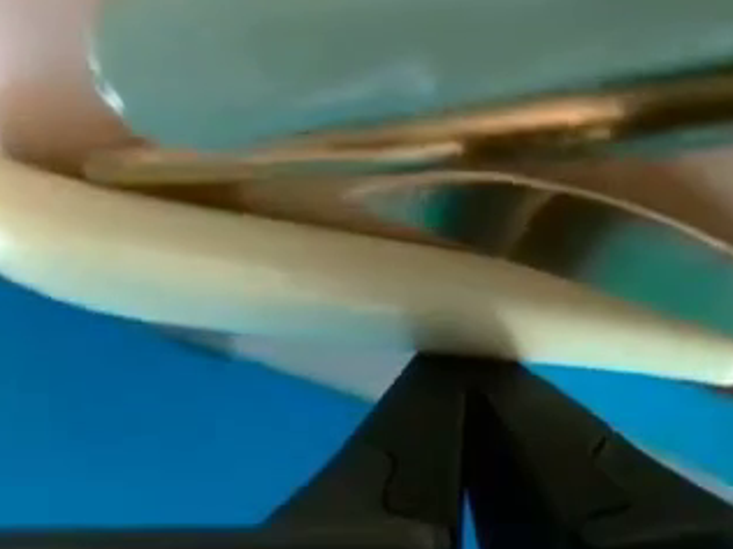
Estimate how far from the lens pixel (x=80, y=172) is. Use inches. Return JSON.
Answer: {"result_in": 4.2}
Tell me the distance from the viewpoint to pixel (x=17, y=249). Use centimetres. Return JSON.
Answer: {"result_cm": 9.8}
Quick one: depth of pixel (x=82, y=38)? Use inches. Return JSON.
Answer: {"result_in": 3.4}
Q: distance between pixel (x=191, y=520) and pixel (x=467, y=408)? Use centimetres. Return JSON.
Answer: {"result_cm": 5.2}
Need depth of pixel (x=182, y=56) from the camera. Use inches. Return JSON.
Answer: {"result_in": 3.2}
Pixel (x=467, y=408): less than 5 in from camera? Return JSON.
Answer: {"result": true}
